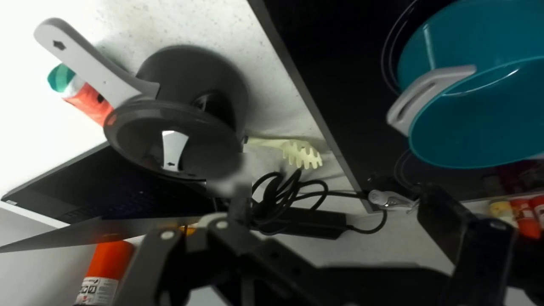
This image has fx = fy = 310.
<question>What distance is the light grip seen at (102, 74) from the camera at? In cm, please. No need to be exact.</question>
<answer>About 21 cm.</answer>
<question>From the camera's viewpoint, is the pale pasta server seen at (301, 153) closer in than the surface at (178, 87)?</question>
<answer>No.</answer>
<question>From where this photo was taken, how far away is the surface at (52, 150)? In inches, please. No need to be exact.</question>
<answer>About 17 in.</answer>
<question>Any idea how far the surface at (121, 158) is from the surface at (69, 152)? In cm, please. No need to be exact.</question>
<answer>About 9 cm.</answer>
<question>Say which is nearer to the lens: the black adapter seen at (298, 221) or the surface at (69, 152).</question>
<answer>The surface at (69, 152).</answer>
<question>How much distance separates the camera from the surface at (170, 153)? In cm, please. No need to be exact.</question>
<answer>About 26 cm.</answer>
